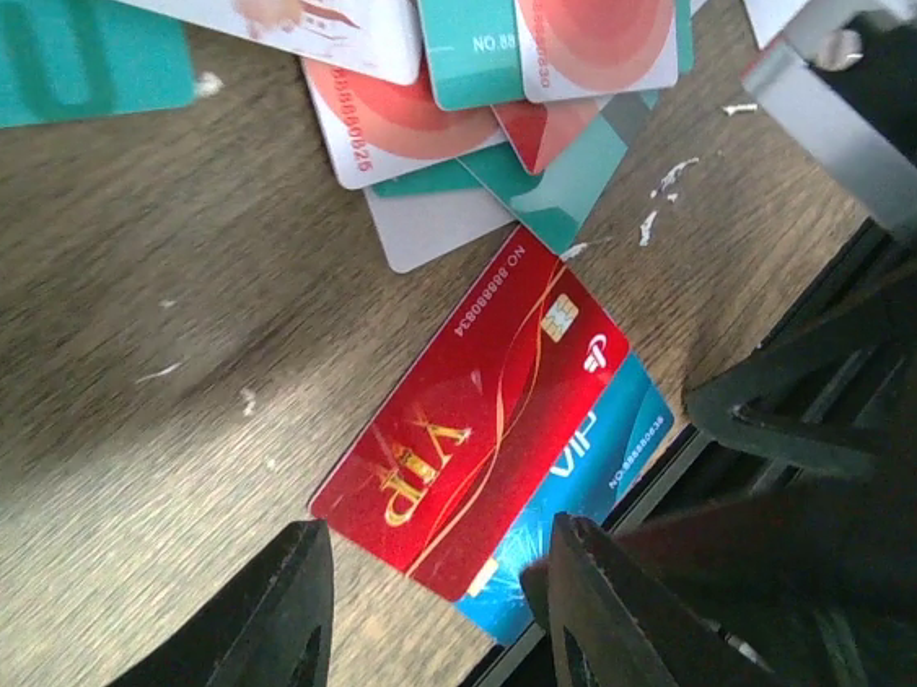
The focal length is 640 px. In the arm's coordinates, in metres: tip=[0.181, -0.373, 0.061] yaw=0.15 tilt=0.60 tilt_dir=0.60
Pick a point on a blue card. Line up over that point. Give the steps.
Blue card: pixel (13, 49)
Where the gripper would land: (318, 448)
Offset right in the picture ~ -0.047 m
Offset up in the picture ~ 0.077 m
Picture right, in the arm's axes = (cos(yaw), sin(yaw)) = (cos(0.15), sin(0.15)) = (0.989, 0.149)
Picture up, in the arm's axes = (-sin(yaw), cos(yaw)) = (-0.149, 0.989)
Move = offset right * picture right + offset up * picture up = -0.047 * (0.989, 0.149) + 0.077 * (-0.149, 0.989) = (-0.058, 0.069) m
New position = tip + move = (0.181, -0.373) + (-0.058, 0.069) = (0.123, -0.304) m
Length of the move = sqrt((-0.058)**2 + 0.069**2) = 0.090 m
Lined up before the move (within 0.02 m)? 0.090 >= 0.02, so no
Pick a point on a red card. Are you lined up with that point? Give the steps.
Red card: pixel (437, 477)
Where the gripper would land: (318, 448)
Offset right in the picture ~ 0.030 m
Offset up in the picture ~ -0.014 m
Picture right, in the arm's axes = (cos(yaw), sin(yaw)) = (cos(0.15), sin(0.15)) = (0.989, 0.149)
Picture up, in the arm's axes = (-sin(yaw), cos(yaw)) = (-0.149, 0.989)
Move = offset right * picture right + offset up * picture up = 0.030 * (0.989, 0.149) + (-0.014) * (-0.149, 0.989) = (0.032, -0.009) m
New position = tip + move = (0.181, -0.373) + (0.032, -0.009) = (0.213, -0.382) m
Length of the move = sqrt(0.032**2 + (-0.009)**2) = 0.033 m
Lined up (within 0.02 m)? 0.033 >= 0.02, so no
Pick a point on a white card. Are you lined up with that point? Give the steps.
White card: pixel (422, 228)
Where the gripper would land: (318, 448)
Offset right in the picture ~ 0.026 m
Offset up in the picture ~ 0.047 m
Picture right, in the arm's axes = (cos(yaw), sin(yaw)) = (cos(0.15), sin(0.15)) = (0.989, 0.149)
Picture up, in the arm's axes = (-sin(yaw), cos(yaw)) = (-0.149, 0.989)
Move = offset right * picture right + offset up * picture up = 0.026 * (0.989, 0.149) + 0.047 * (-0.149, 0.989) = (0.019, 0.050) m
New position = tip + move = (0.181, -0.373) + (0.019, 0.050) = (0.200, -0.323) m
Length of the move = sqrt(0.019**2 + 0.050**2) = 0.053 m
Lined up (within 0.02 m)? 0.053 >= 0.02, so no
